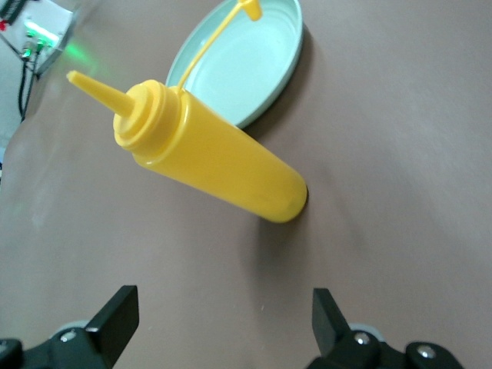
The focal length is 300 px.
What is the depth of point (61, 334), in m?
0.10
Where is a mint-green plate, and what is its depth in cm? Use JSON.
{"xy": [244, 69], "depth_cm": 34.0}
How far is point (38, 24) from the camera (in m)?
0.88
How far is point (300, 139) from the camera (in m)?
0.27
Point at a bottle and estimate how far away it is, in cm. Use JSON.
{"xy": [173, 134], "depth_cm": 14.4}
